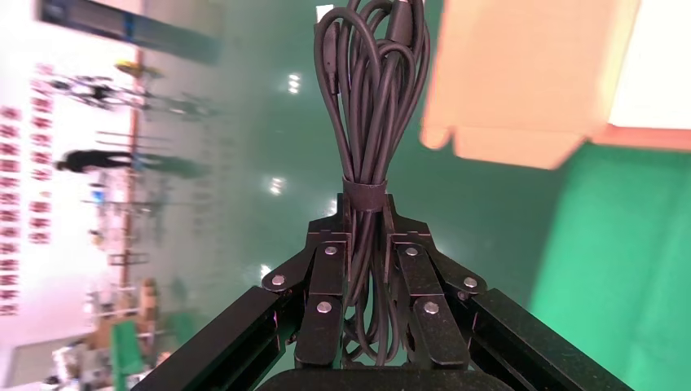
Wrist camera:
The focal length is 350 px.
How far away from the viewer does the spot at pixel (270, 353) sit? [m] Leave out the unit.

0.099

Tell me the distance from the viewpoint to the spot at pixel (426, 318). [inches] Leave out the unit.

3.5

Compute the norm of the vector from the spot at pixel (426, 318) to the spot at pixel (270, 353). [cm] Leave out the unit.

4.5

